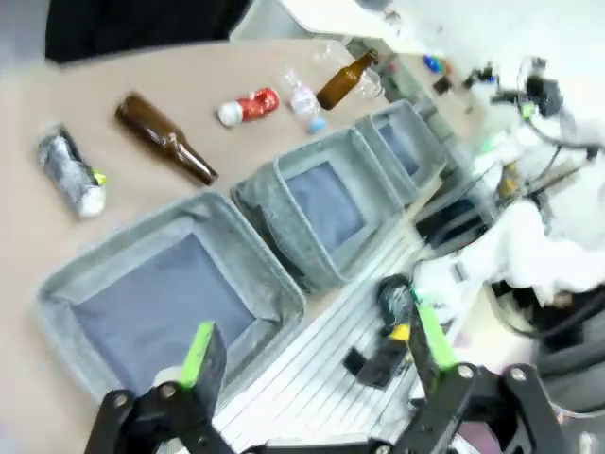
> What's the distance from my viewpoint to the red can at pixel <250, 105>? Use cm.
59.4 cm
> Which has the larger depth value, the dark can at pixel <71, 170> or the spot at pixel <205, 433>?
the dark can at pixel <71, 170>
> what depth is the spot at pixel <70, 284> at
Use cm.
33.0 cm
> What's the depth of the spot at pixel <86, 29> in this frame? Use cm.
49.8 cm
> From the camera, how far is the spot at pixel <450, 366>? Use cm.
9.4 cm
